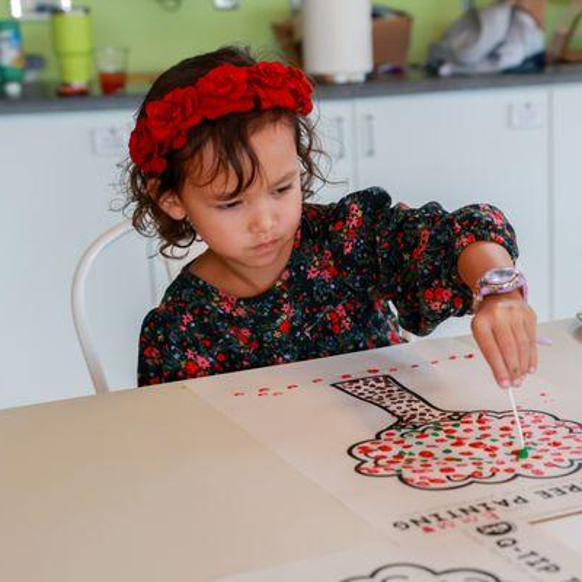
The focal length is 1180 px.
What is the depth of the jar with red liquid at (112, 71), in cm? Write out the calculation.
Opposite edges: (111, 46), (111, 95)
Physical span ≈ 12.4 cm
Apparent span = 95 − 46 = 49 px
Distance from the camera = focal length × physical span ÷ apparent span = 1180 × 12.4 ÷ 49 = 298.6 cm
